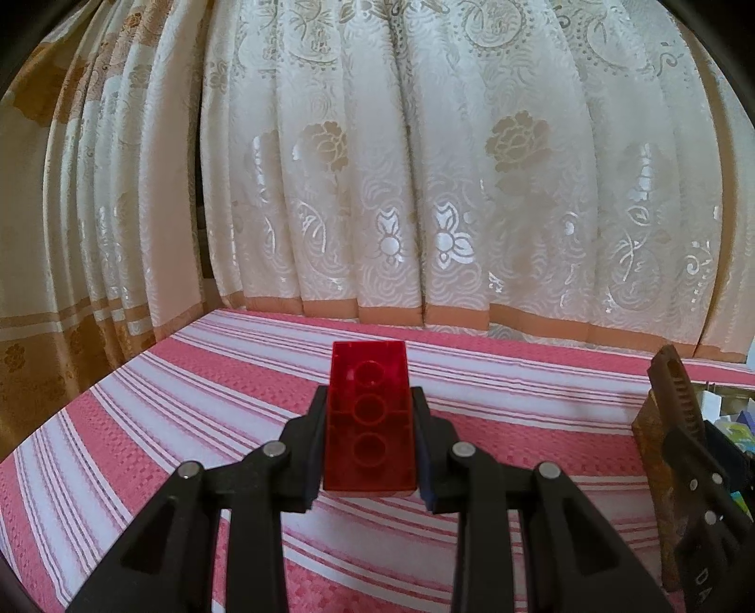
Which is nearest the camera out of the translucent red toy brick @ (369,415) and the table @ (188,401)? Closer: the translucent red toy brick
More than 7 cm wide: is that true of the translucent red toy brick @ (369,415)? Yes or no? No.
